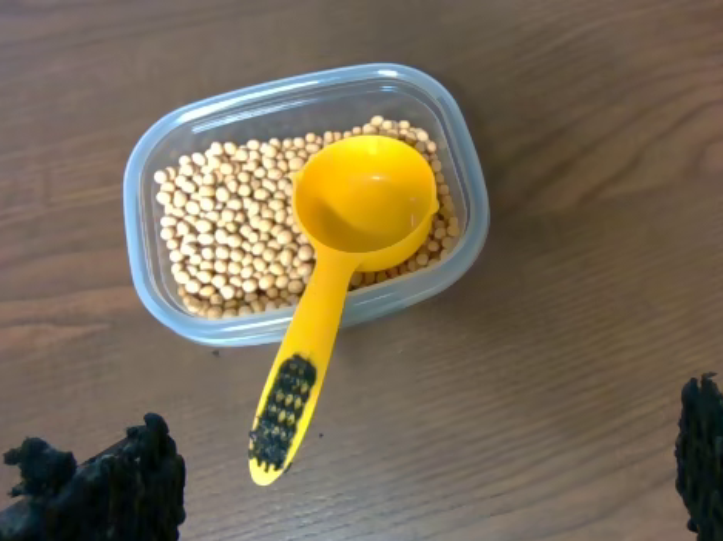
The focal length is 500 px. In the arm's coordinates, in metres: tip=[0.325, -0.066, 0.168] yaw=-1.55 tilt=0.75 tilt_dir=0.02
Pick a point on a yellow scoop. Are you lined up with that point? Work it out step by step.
Yellow scoop: pixel (366, 205)
Spot straight below the gripper: (410, 447)
Gap right in the image ≈ -0.023 m
Gap up in the image ≈ 0.111 m
Image right, in the arm's axes = (cos(yaw), sin(yaw)) = (cos(-1.55), sin(-1.55)) = (0.021, -1.000)
Image up, in the arm's axes = (-sin(yaw), cos(yaw)) = (1.000, 0.021)
Move = gap right × image right + gap up × image up = -0.023 × (0.021, -1.000) + 0.111 × (1.000, 0.021) = (0.111, 0.025) m
Goal = tip + move = (0.325, -0.066) + (0.111, 0.025) = (0.436, -0.041) m
Distance to move = √(0.111² + 0.025²) = 0.114 m
Lined up (within 0.02 m)? 0.114 ≥ 0.02, so no
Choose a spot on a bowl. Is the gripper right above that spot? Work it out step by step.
Bowl: pixel (326, 100)
Spot straight below the gripper: (410, 447)
Gap right in the image ≈ -0.044 m
Gap up in the image ≈ 0.162 m
Image right, in the arm's axes = (cos(yaw), sin(yaw)) = (cos(-1.55), sin(-1.55)) = (0.021, -1.000)
Image up, in the arm's axes = (-sin(yaw), cos(yaw)) = (1.000, 0.021)
Move = gap right × image right + gap up × image up = -0.044 × (0.021, -1.000) + 0.162 × (1.000, 0.021) = (0.161, 0.047) m
Goal = tip + move = (0.325, -0.066) + (0.161, 0.047) = (0.486, -0.019) m
Distance to move = √(0.161² + 0.047²) = 0.168 m
Lined up (within 0.02 m)? 0.168 ≥ 0.02, so no
